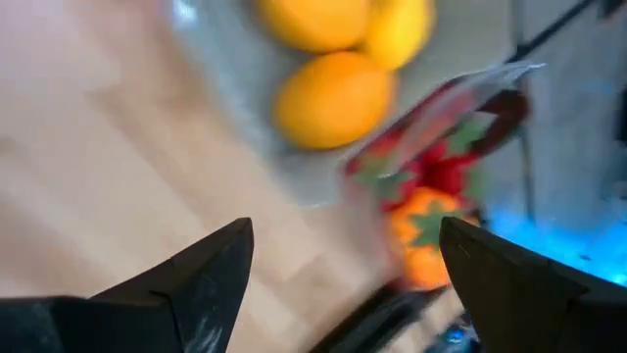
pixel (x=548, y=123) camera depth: 80.7 inches
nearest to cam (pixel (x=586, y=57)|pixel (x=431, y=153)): pixel (x=431, y=153)
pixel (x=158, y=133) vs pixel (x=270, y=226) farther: pixel (x=270, y=226)
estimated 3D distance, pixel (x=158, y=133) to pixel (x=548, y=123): 97.0 inches
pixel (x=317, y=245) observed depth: 12.2 inches
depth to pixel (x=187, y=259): 2.9 inches
